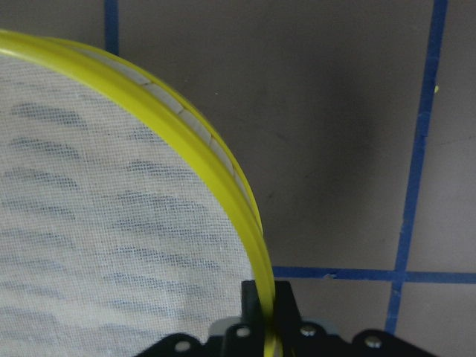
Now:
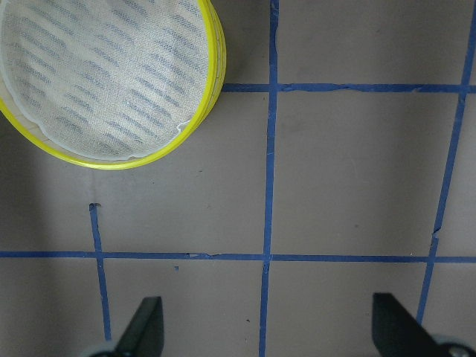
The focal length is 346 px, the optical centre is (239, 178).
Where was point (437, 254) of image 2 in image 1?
out of view
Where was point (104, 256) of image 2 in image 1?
out of view
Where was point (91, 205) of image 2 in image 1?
out of view
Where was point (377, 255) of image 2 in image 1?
out of view
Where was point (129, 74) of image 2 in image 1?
out of view
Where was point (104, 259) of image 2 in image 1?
out of view
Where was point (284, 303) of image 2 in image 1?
out of view
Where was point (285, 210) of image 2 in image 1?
out of view
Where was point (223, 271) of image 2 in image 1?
out of view
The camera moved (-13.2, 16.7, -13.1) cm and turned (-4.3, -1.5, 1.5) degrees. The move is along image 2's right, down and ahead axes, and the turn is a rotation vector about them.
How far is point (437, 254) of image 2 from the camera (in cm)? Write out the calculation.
Same point in image 1: out of view, so can't triangulate
Estimated depth ≈ 48.8 cm
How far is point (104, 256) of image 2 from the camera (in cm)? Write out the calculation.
Same point in image 1: out of view, so can't triangulate
Estimated depth ≈ 50.3 cm
